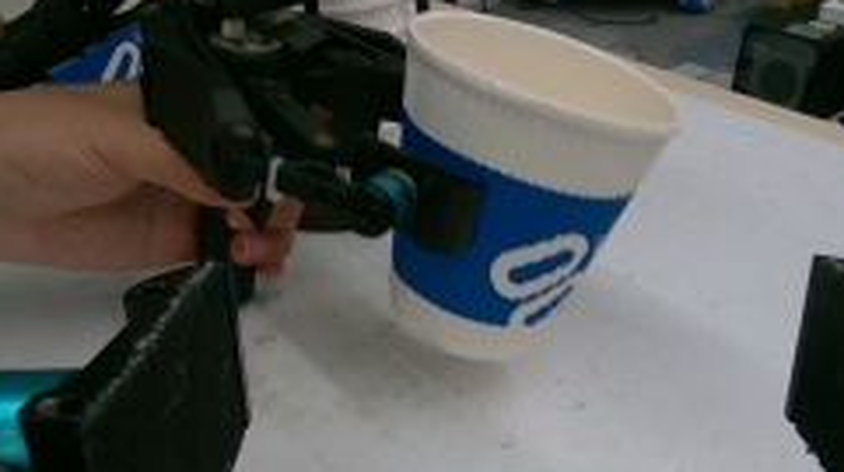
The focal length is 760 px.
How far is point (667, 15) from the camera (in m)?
2.814
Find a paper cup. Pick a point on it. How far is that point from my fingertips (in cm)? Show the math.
Where the fingertips would meet: at (518, 389), depth ≈ 11.2 cm
Paper cup: at (534, 113), depth ≈ 19.5 cm
Ahead = object depth - fingertip depth = 19.5 - 11.2 = 8.3 cm
Right of the fingertips ≈ 1.1 cm
Down from the fingertips ≈ -6.6 cm
Distance = √(ahead² + right² + down²) = √(8.3² + 1.1² + (-6.6)²) = 10.7 cm
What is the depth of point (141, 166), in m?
0.251
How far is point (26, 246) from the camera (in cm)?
28.2
